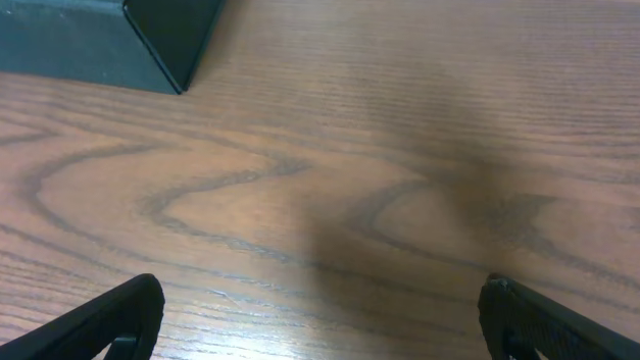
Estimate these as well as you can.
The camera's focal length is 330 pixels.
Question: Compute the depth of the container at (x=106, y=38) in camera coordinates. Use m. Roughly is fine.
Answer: Roughly 0.21 m from the viewpoint.

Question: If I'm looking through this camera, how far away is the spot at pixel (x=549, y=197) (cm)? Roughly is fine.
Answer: It's about 21 cm away.

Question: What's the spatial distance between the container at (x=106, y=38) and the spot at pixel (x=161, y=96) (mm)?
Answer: 57 mm

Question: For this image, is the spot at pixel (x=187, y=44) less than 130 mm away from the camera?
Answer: No

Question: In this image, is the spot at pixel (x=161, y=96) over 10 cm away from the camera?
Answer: Yes

